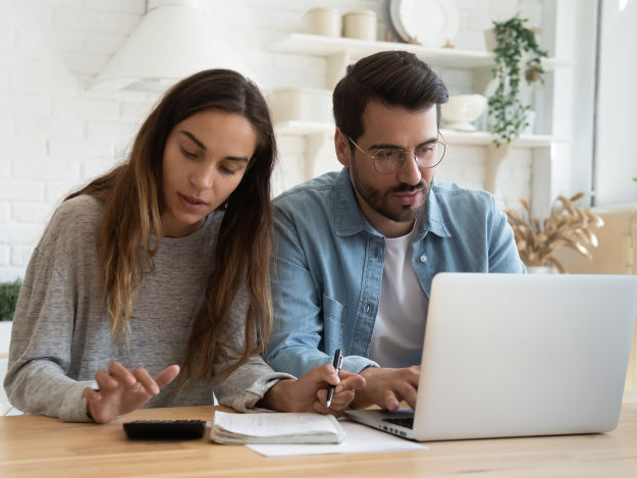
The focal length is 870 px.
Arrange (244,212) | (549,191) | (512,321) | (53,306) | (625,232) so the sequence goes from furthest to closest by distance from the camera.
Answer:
1. (549,191)
2. (625,232)
3. (244,212)
4. (53,306)
5. (512,321)

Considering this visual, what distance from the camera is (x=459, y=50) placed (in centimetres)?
348

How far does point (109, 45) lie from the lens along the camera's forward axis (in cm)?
322

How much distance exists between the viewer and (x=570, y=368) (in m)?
1.22

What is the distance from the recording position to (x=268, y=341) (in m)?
1.61

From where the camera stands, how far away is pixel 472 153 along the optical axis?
12.4 ft

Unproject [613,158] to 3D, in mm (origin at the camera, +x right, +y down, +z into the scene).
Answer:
(1309, -358, 3897)

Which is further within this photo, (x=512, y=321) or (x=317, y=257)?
(x=317, y=257)

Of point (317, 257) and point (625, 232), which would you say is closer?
point (317, 257)

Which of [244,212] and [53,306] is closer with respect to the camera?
[53,306]

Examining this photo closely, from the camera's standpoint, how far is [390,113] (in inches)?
67.2

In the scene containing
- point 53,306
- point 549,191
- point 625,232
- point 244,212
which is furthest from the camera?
point 549,191

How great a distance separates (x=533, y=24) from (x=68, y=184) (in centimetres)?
213

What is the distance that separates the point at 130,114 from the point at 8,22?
0.53 m

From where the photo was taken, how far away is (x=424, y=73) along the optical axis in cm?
174

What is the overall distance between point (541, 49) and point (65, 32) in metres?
2.03

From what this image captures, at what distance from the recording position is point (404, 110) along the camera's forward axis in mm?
1702

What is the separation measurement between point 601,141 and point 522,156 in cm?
36

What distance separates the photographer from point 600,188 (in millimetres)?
3888

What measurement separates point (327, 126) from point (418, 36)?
24.2 inches

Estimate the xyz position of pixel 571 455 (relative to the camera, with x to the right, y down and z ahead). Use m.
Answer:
(0.32, 0.28, 1.13)

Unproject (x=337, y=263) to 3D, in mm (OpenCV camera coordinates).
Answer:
(40, 50, 1781)

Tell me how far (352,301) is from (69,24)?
1932 millimetres
